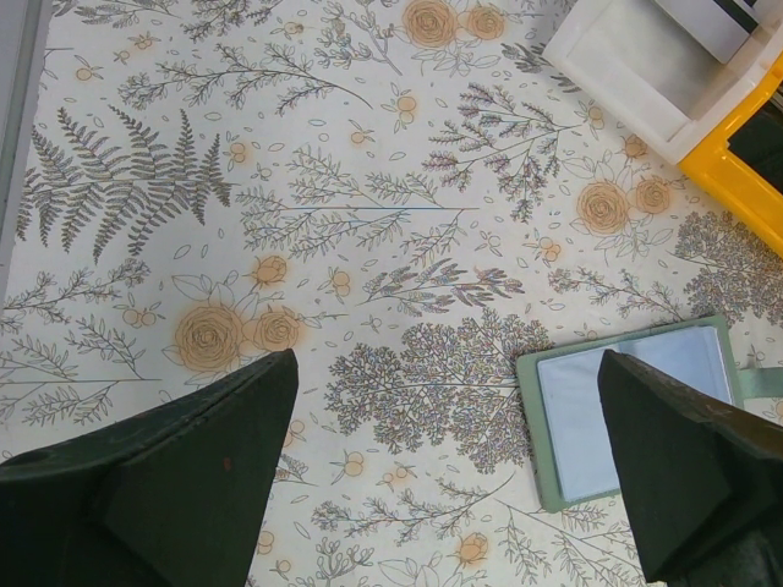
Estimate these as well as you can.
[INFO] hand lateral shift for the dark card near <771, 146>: right: 24.1 cm
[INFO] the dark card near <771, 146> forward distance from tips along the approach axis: 26.6 cm
